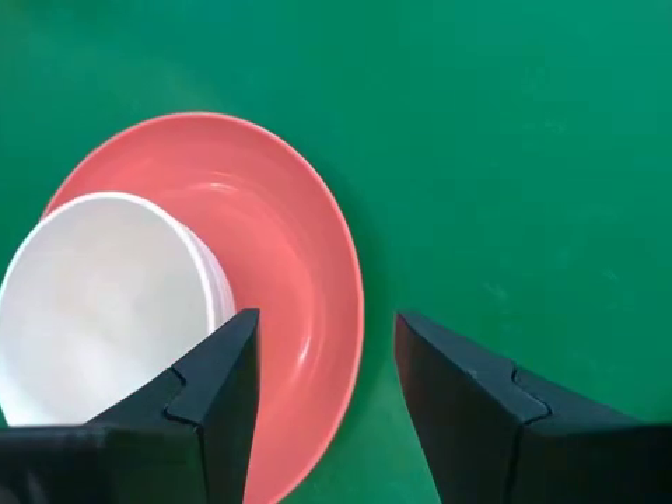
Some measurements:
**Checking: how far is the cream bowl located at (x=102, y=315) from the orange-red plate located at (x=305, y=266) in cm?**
13.7cm

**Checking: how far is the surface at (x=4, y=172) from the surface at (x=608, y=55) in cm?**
43.6cm

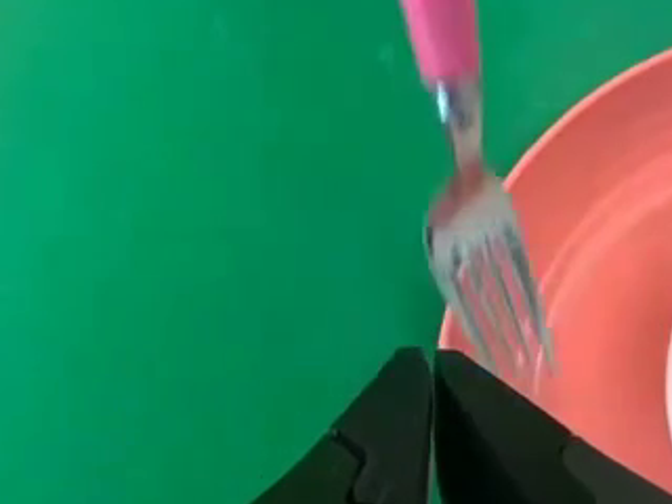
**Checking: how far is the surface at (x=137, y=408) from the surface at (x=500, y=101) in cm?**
18.3cm

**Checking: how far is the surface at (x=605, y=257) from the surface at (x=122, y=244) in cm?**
18.6cm

